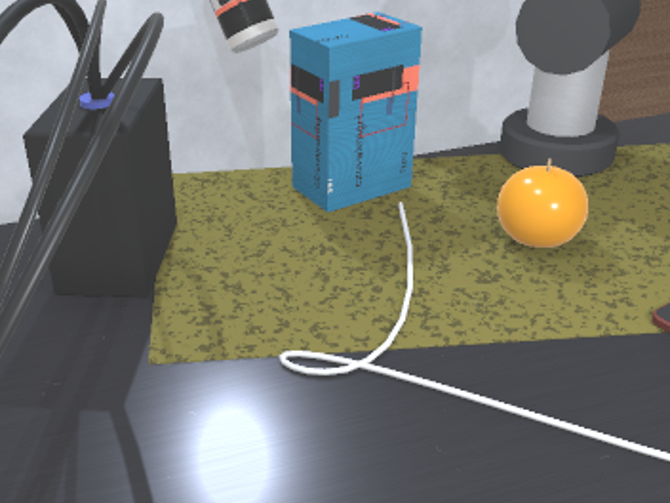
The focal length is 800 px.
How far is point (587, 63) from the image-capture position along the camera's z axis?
75.9 centimetres

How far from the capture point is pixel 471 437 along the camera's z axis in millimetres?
507

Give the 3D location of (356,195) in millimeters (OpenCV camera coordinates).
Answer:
(20, -53, 764)

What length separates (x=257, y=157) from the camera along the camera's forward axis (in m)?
1.20

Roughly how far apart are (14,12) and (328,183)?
38.4 centimetres

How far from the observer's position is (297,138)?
76.0 centimetres

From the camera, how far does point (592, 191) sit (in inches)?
31.27

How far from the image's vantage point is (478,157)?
0.86 metres

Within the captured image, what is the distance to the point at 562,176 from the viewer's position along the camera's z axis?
67.5 cm

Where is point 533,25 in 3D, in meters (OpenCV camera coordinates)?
(0.182, -0.209, 0.769)

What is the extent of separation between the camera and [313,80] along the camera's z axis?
2.322 ft

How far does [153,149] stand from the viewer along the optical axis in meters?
0.63

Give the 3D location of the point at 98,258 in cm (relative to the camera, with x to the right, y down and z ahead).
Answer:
(-18.4, 0.5, 60.7)
